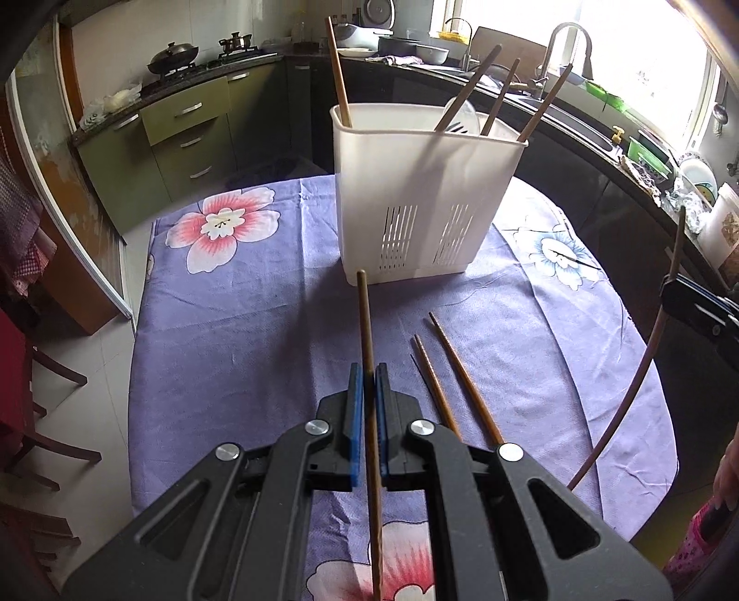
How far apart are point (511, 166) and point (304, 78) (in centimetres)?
153.6

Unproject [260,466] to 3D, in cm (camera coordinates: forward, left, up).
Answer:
(6.6, 3.0, -4.6)

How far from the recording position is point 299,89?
4.082ft

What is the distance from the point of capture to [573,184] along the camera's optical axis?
573 mm

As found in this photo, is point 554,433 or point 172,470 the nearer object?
point 172,470

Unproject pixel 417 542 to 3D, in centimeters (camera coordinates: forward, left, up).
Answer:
(15.0, -3.7, -17.4)

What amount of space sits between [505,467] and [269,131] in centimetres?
192.2

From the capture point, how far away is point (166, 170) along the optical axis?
118.9 centimetres

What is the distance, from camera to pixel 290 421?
0.653ft

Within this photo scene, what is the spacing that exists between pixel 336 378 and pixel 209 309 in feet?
0.474

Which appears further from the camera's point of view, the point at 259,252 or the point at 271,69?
the point at 271,69

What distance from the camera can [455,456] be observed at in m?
0.066

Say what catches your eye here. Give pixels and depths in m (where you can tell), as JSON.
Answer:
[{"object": "dark brown chopstick", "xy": [365, 324]}, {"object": "purple floral tabletop", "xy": [259, 333], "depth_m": 0.241}]

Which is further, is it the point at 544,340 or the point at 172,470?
the point at 544,340

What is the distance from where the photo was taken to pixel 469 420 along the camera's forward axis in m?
0.206

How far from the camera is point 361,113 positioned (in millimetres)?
181

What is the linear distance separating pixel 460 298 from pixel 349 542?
239mm

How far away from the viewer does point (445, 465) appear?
6.3 cm
